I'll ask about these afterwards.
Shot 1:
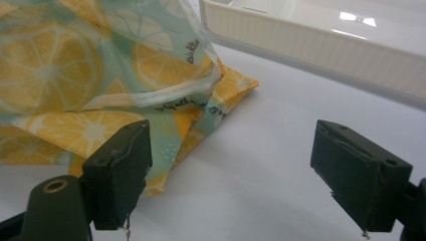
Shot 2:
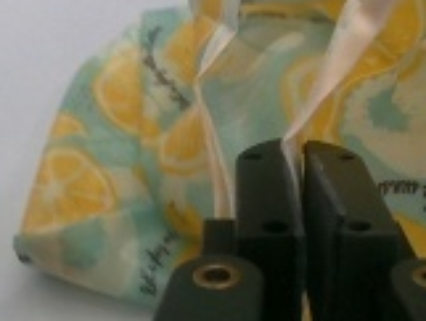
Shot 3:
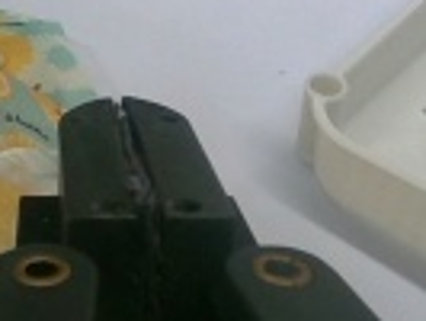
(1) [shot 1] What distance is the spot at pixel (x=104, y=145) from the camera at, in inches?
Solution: Relative to the camera, the spot at pixel (x=104, y=145) sits at a depth of 3 inches.
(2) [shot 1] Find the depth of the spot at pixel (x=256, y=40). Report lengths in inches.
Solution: In camera coordinates, the spot at pixel (x=256, y=40) has a depth of 9 inches.
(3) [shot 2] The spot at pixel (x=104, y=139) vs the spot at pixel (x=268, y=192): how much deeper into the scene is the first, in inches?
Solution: Subtracting the depth of the spot at pixel (x=268, y=192) from that of the spot at pixel (x=104, y=139) gives 6 inches.
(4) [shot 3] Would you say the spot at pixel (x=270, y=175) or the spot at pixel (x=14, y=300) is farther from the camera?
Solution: Of the spot at pixel (x=270, y=175) and the spot at pixel (x=14, y=300), the one sitting further away is the spot at pixel (x=270, y=175).
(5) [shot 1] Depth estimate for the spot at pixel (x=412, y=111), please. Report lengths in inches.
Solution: The estimated depth of the spot at pixel (x=412, y=111) from the camera is 7 inches.
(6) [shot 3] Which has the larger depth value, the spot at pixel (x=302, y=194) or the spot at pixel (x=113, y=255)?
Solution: Checking the spot at pixel (x=302, y=194) against the spot at pixel (x=113, y=255), the farther from the camera turns out to be the spot at pixel (x=302, y=194).
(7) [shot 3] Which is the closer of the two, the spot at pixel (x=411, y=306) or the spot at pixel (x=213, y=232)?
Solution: Comparing the spot at pixel (x=411, y=306) and the spot at pixel (x=213, y=232), the smaller distance from the camera belongs to the spot at pixel (x=213, y=232).
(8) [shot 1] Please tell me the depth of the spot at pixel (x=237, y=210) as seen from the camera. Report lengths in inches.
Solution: The spot at pixel (x=237, y=210) is at a depth of 5 inches.
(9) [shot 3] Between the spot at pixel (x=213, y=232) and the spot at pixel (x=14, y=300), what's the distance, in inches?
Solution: The spot at pixel (x=213, y=232) and the spot at pixel (x=14, y=300) are 1 inch apart.
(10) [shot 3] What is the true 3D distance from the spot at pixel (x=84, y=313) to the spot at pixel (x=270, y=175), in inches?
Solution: The segment joining the spot at pixel (x=84, y=313) and the spot at pixel (x=270, y=175) has a length of 10 inches.
